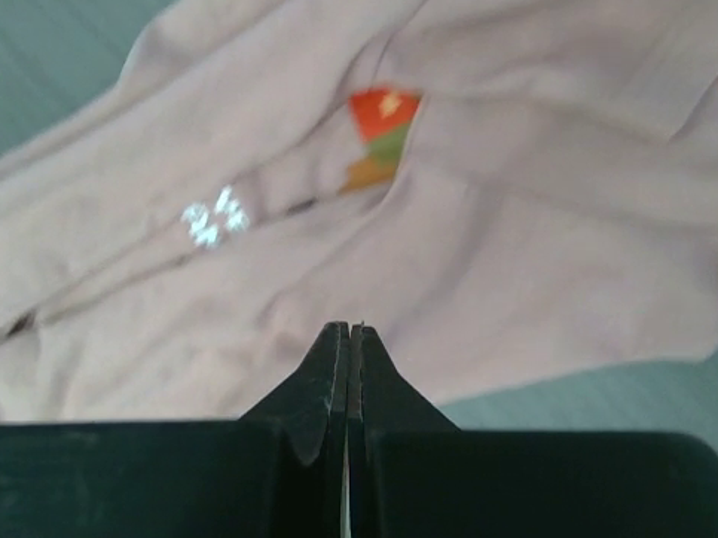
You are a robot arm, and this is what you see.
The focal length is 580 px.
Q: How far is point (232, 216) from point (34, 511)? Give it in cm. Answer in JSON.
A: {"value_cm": 24.9}
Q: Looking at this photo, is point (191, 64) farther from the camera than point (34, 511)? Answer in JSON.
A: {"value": true}
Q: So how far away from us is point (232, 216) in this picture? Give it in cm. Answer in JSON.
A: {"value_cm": 27.5}
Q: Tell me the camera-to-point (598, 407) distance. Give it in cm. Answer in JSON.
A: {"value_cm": 25.9}
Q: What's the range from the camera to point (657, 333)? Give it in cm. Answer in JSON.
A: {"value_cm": 23.5}
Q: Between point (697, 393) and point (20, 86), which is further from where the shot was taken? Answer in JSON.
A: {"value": "point (20, 86)"}
